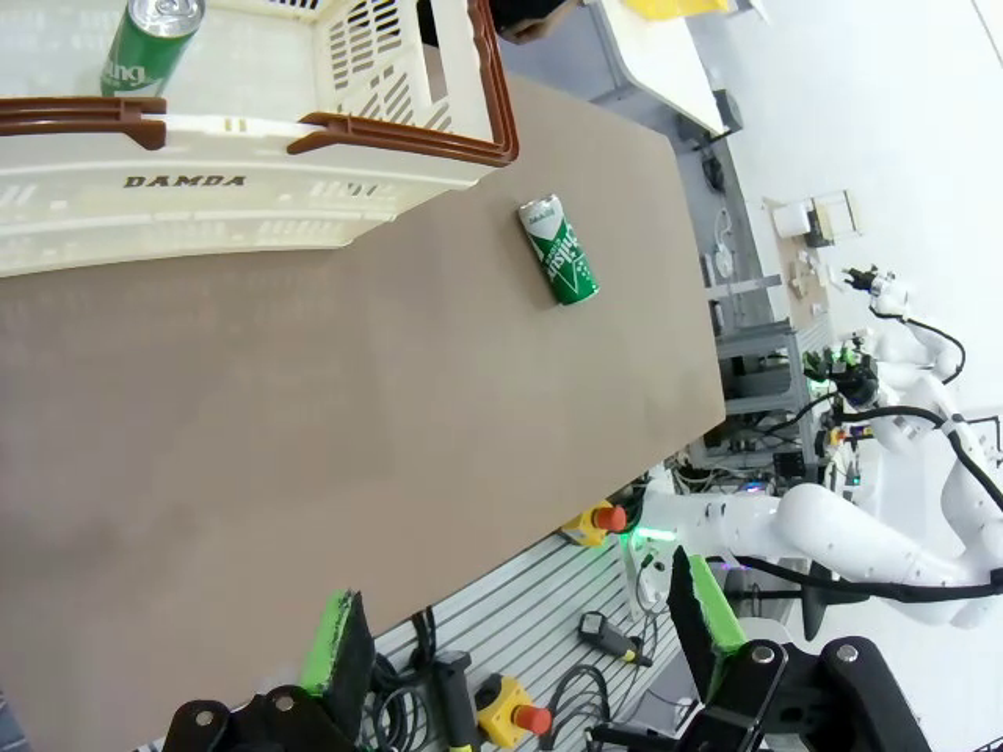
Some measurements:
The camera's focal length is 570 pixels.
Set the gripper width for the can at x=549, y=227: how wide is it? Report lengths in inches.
2.2 in.

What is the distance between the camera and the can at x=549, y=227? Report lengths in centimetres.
70.3 cm.

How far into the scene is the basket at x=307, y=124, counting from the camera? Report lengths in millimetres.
243 mm.

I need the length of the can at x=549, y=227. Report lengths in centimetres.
14.8 cm.

